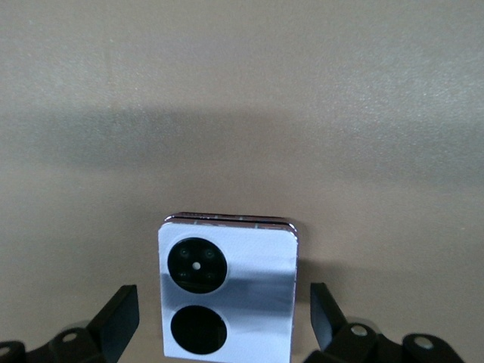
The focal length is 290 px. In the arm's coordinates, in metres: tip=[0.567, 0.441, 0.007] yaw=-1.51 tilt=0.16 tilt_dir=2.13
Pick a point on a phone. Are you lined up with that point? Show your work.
Phone: at (228, 293)
Where the gripper would land: (224, 289)
Offset right in the image ≈ 0.004 m
Offset up in the image ≈ 0.005 m
Image right, in the arm's axes = (cos(yaw), sin(yaw)) = (cos(-1.51), sin(-1.51)) = (0.061, -0.998)
Image up, in the arm's axes = (-sin(yaw), cos(yaw)) = (0.998, 0.061)
Move = offset right × image right + offset up × image up = 0.004 × (0.061, -0.998) + 0.005 × (0.998, 0.061) = (0.005, -0.004) m
Goal = tip + move = (0.567, 0.441) + (0.005, -0.004) = (0.572, 0.437) m
Distance to move = √(0.005² + (-0.004)²) = 0.006 m
Lined up (within 0.02 m)? 0.006 < 0.02, so yes
